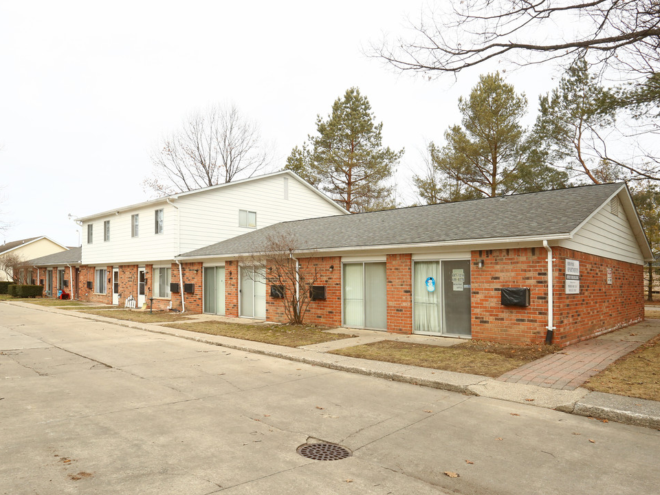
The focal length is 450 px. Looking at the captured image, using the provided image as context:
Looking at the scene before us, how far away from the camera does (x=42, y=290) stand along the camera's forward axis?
35538 mm

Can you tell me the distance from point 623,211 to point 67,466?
16.4 meters

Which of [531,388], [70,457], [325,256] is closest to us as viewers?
[70,457]

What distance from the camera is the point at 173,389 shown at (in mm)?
7059

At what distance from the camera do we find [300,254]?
50.5 ft

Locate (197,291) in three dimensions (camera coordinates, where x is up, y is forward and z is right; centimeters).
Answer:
(-196, 2024, -593)

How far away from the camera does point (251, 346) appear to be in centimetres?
1108

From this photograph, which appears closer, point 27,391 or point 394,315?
point 27,391

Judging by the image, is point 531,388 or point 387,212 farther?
point 387,212

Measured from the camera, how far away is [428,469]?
161 inches

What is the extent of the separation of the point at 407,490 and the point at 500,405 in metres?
3.05

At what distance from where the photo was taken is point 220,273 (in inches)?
757

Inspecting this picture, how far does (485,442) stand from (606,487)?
123 centimetres

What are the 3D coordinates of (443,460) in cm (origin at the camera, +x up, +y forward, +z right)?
(-205, 432, 109)

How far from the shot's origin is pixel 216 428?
520 centimetres

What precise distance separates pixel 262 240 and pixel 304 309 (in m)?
4.76

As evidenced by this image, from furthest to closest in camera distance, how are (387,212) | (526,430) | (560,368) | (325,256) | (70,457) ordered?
(387,212) > (325,256) > (560,368) > (526,430) > (70,457)

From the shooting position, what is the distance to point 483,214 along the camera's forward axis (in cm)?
1352

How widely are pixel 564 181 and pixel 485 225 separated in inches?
706

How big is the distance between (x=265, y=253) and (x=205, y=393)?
8.21 m

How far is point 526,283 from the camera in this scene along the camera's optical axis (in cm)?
1036

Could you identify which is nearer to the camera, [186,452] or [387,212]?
[186,452]

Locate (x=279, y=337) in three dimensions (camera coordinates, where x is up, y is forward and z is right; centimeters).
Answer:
(-246, 1225, -137)
